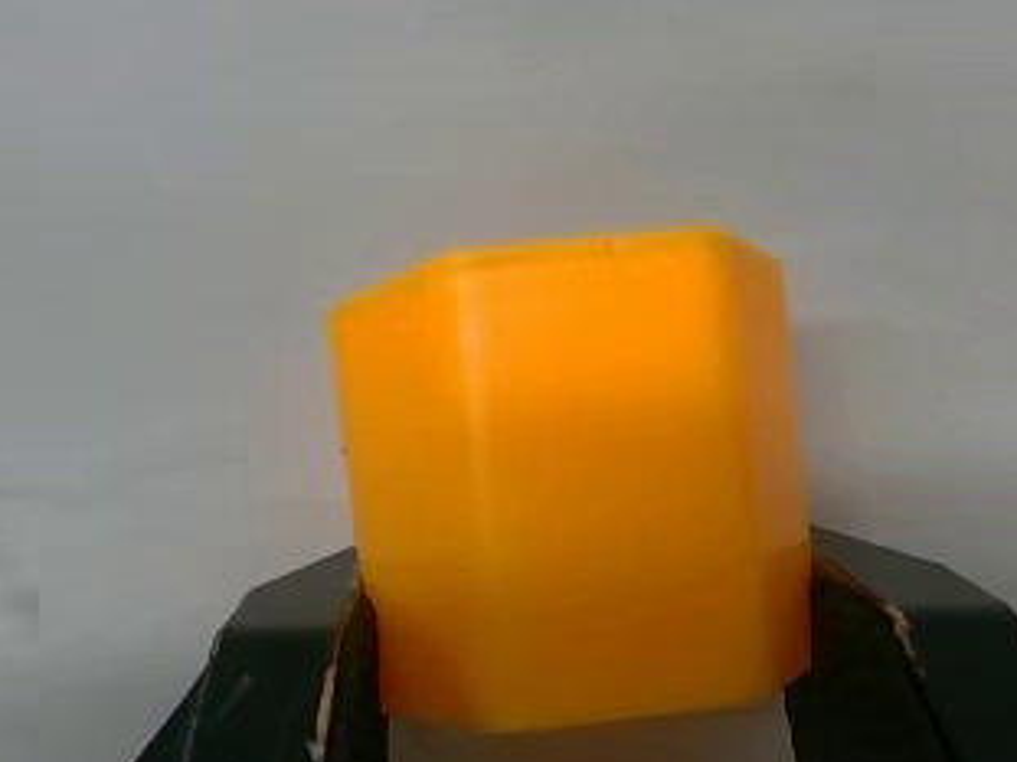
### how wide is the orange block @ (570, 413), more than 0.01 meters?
Yes

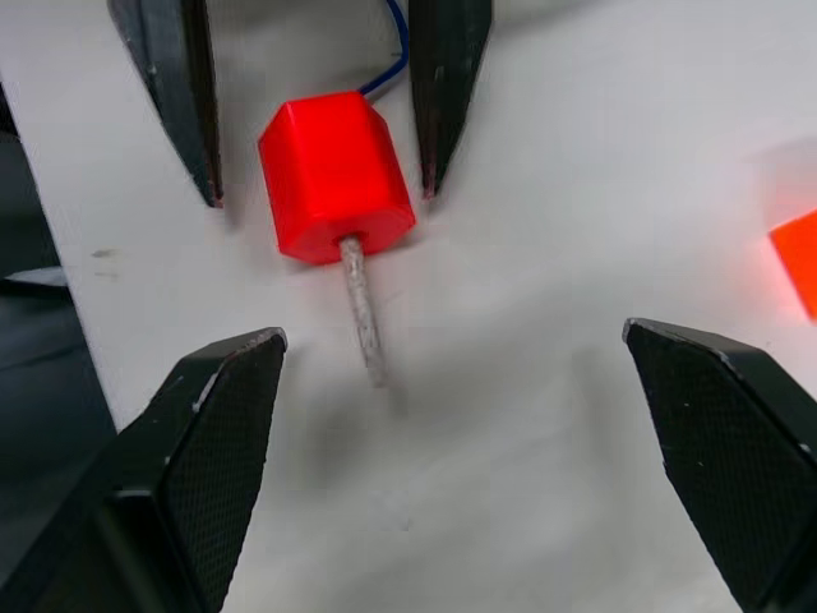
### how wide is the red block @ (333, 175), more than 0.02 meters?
Yes

